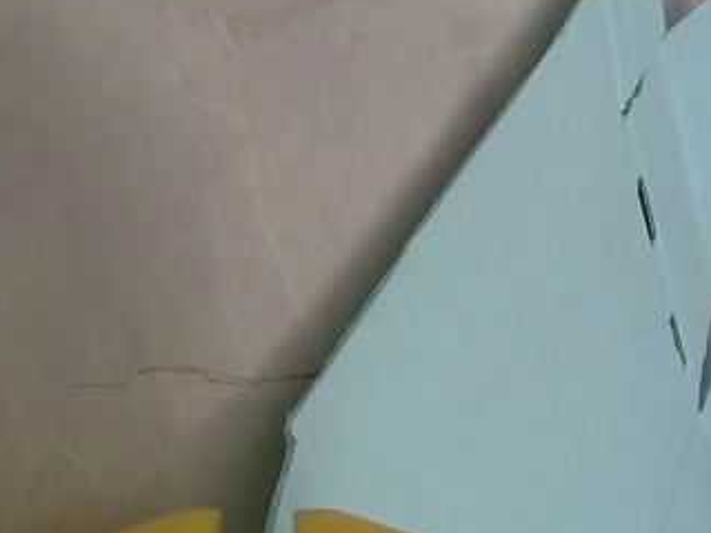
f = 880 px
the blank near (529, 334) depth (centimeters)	18.1
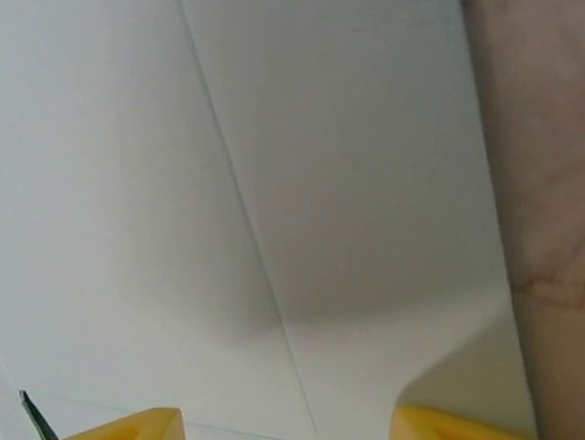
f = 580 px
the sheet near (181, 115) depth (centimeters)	10.0
